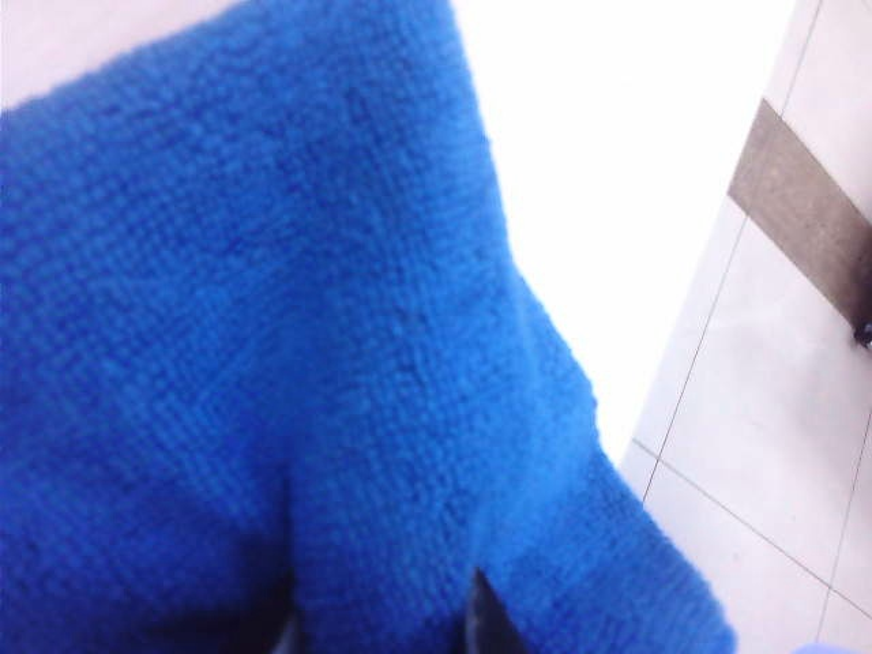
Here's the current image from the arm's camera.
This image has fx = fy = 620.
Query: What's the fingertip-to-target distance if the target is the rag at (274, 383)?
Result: 3 cm from the fingertips.
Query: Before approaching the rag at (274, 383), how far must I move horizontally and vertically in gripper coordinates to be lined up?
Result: The gripper should go 2 cm to the left and 3 cm up.
